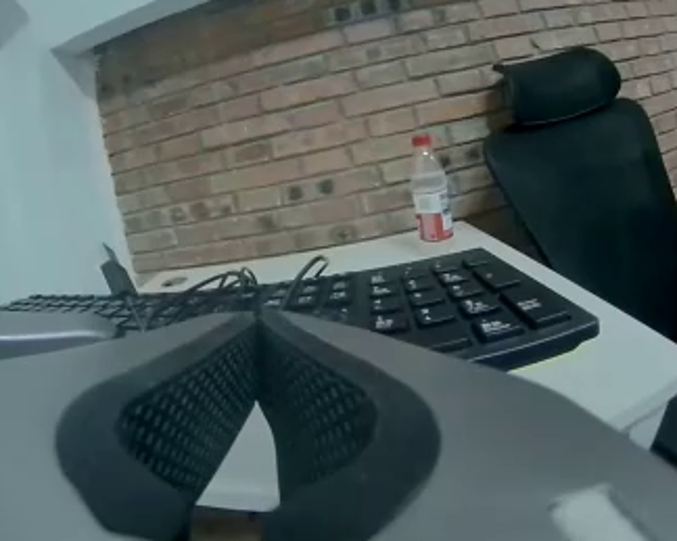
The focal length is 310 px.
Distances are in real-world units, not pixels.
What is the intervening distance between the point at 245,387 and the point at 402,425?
63 mm

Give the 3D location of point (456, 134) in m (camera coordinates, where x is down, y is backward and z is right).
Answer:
(-0.276, -0.642, 0.267)

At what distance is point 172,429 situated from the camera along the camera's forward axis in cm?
7.3

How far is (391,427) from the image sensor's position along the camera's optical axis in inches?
2.61

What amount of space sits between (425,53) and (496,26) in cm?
18.9

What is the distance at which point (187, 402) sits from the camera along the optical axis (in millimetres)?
77

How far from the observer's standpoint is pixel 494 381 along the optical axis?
7.9 cm

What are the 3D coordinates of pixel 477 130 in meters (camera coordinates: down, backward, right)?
(-0.283, -0.640, 0.316)

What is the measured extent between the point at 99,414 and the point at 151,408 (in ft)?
0.044

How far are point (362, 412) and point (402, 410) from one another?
1.0cm

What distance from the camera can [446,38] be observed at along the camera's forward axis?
0.561 metres

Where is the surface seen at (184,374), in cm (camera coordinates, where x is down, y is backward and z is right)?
(2.8, -7.5, -3.6)

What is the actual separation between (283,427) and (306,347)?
0.131ft

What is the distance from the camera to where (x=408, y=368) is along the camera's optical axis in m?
0.085

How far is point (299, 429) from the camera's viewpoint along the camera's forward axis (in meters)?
0.103

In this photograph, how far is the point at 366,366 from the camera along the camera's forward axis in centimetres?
8.5

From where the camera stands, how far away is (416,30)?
55.1 cm
